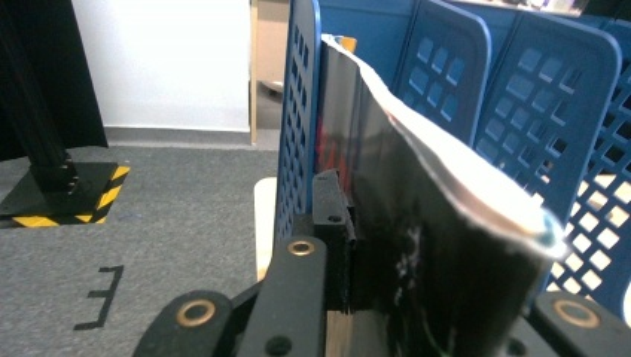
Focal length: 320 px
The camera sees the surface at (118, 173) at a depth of 1.33 metres.
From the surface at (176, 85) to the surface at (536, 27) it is 1.42 metres.
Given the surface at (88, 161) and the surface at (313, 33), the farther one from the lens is the surface at (88, 161).
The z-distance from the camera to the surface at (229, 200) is 1.29 metres.
